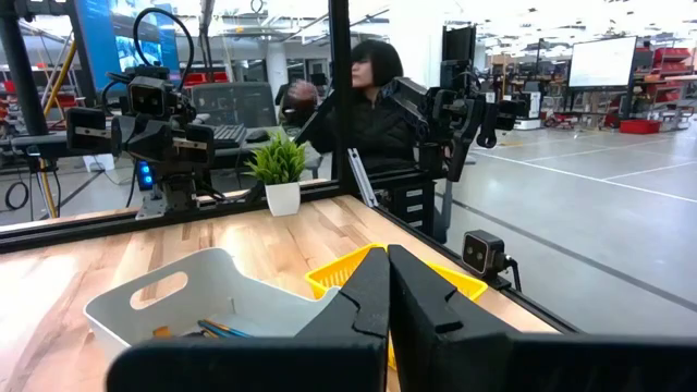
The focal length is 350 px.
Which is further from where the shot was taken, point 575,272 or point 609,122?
point 609,122

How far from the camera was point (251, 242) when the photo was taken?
60.5 centimetres

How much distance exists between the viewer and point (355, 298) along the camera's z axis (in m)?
0.07

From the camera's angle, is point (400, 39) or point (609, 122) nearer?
point (400, 39)

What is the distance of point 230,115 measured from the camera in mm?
1961

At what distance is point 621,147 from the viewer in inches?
172.65

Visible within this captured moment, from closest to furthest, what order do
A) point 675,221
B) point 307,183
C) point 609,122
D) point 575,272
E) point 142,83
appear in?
point 142,83 → point 307,183 → point 575,272 → point 675,221 → point 609,122

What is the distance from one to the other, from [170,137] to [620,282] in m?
2.23

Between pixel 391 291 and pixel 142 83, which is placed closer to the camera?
pixel 391 291

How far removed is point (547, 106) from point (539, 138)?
482mm

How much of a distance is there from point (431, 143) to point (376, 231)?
0.40 m

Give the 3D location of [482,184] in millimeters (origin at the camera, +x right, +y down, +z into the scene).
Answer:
(1309, -147, 3516)

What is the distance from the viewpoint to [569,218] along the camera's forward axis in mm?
2661

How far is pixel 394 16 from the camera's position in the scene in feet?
12.18

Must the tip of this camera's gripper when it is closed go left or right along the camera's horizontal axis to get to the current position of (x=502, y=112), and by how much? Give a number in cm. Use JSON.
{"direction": "right", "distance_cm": 30.8}

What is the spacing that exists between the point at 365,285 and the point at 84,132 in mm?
563

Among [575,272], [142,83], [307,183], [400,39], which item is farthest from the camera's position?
[400,39]

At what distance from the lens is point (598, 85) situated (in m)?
3.39

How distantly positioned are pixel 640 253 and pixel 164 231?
2.58m

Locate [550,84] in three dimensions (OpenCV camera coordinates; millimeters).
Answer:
(2538, -1468, 4469)

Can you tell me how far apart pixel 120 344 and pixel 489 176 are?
12.667ft

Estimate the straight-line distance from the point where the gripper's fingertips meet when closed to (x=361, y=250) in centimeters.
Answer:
32.2

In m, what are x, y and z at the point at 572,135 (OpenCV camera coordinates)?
(3.234, -0.935, 5.133)

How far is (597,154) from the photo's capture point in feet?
13.72

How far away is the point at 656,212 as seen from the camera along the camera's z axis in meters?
2.70

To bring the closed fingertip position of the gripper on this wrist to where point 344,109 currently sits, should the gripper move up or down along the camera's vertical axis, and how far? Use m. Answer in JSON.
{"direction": "up", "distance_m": 0.219}

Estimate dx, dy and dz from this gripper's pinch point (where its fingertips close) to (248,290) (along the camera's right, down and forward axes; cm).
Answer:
(-11.9, 7.7, 26.3)
